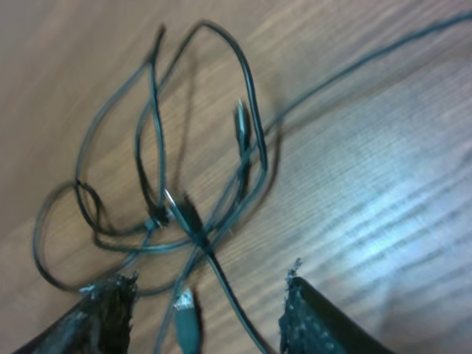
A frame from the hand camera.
Operator: If the jaws kept going straight ahead, would they pass within 50 millimetres of the metal-tipped plug seen at column 188, row 320?
Robot: No
Operator: Looking at this photo, what's the depth of the metal-tipped plug seen at column 188, row 320? Answer in a sentence.
Robot: It's roughly 213 millimetres from the lens.
